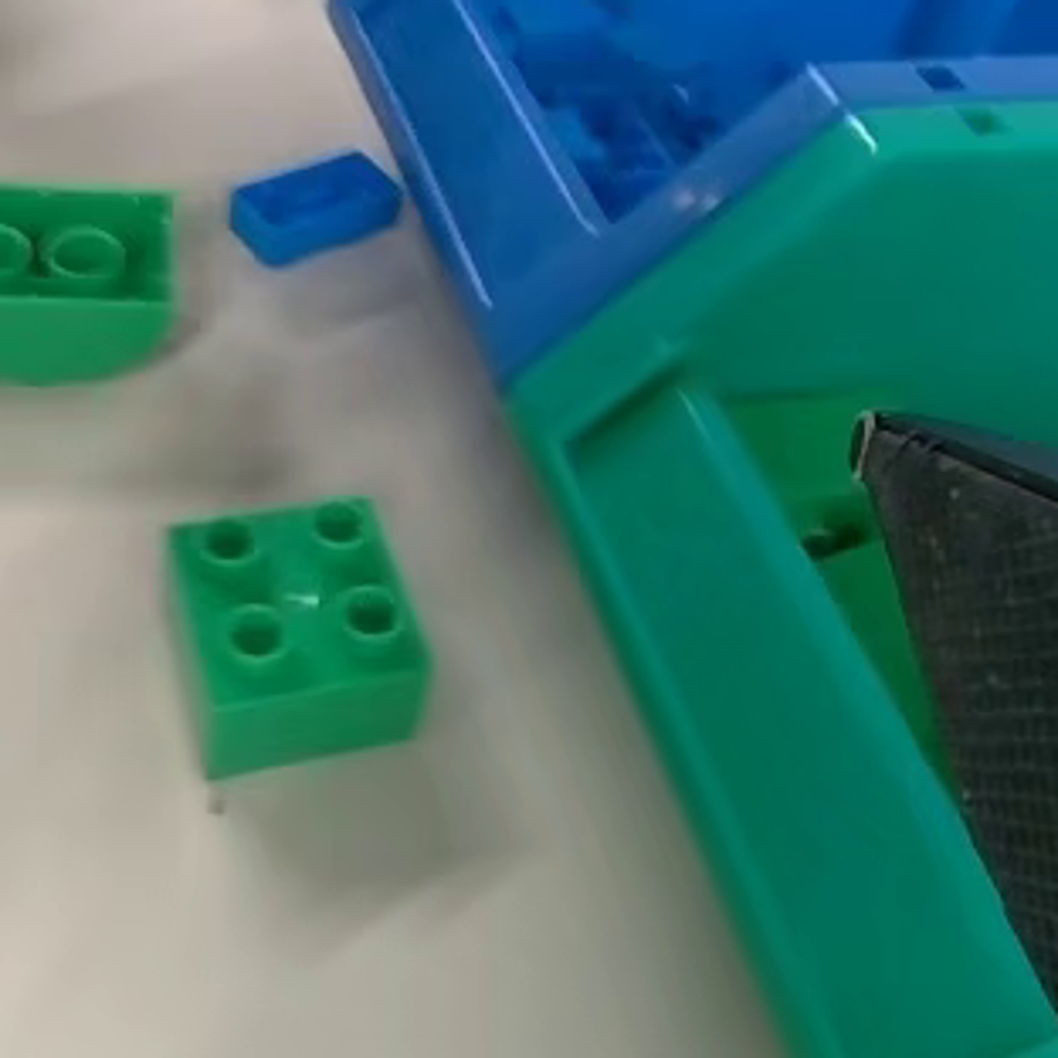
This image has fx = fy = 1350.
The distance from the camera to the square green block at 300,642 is 18.2 cm.
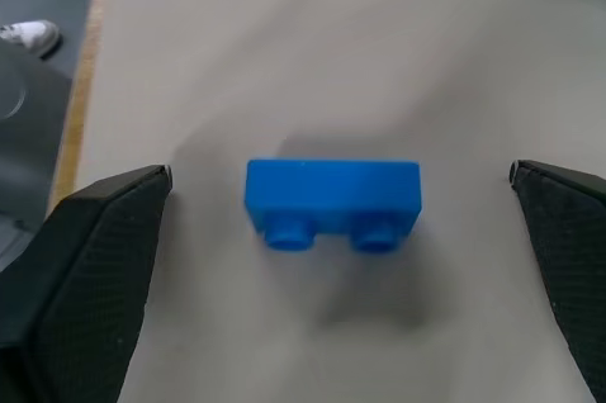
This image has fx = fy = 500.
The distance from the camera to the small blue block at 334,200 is 8.6 cm.
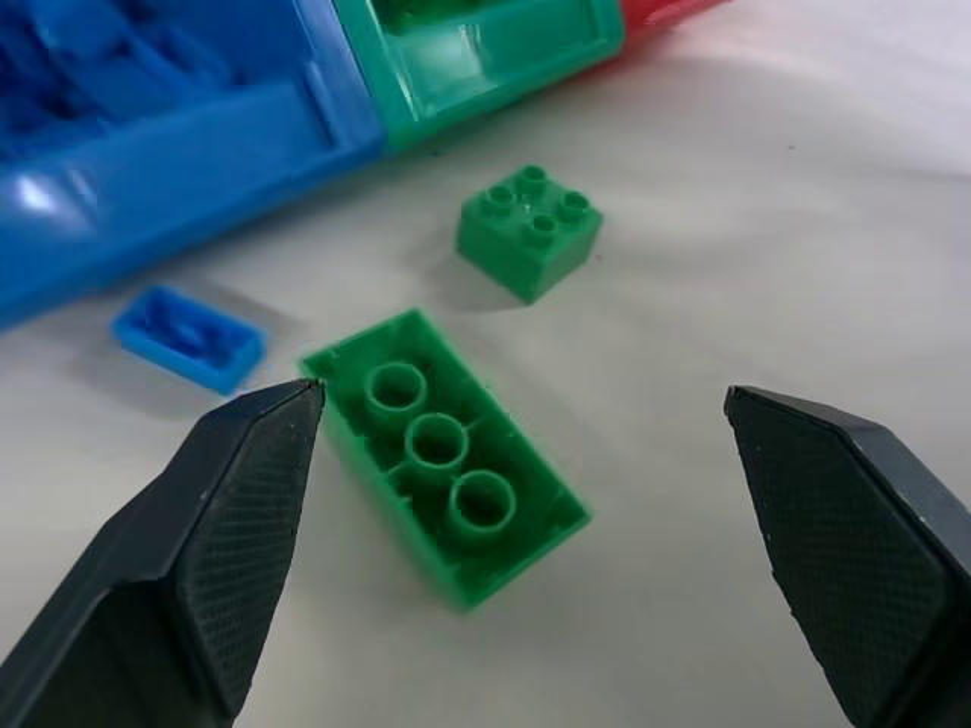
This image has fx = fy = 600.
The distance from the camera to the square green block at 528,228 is 17.6 cm.
